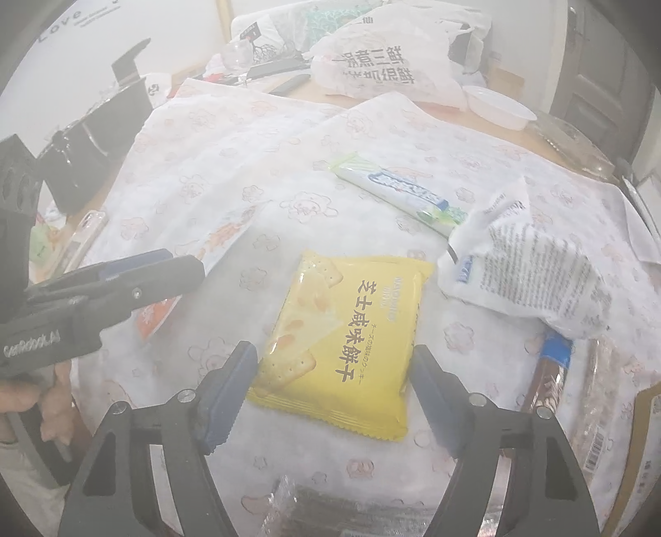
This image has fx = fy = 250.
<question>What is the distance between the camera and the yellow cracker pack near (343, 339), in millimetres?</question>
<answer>about 116 mm</answer>
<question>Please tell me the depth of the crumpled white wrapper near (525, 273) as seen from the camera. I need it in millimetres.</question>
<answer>about 112 mm</answer>
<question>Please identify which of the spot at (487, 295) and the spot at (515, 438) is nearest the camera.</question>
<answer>the spot at (515, 438)</answer>
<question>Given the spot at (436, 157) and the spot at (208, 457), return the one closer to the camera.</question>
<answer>the spot at (208, 457)</answer>
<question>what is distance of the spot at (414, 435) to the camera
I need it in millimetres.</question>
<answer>about 104 mm</answer>
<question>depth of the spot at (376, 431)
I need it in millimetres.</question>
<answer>about 100 mm</answer>
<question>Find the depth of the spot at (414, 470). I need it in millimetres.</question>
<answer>about 94 mm</answer>
